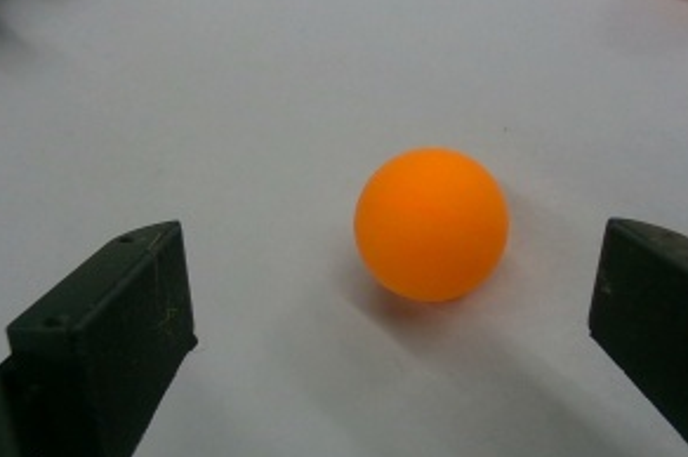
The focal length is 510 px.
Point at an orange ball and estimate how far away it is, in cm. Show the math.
Position in the image: (430, 208)
Opposite edges: (354, 224), (507, 224)
Size in the image = 507 - 354 = 153 px
True size ≈ 3.8 cm
Distance = focal length × true size / size in the image = 510 × 3.8 / 153 = 12.7 cm
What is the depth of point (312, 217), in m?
0.169
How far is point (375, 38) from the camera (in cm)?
21.0
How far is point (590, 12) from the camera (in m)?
0.189
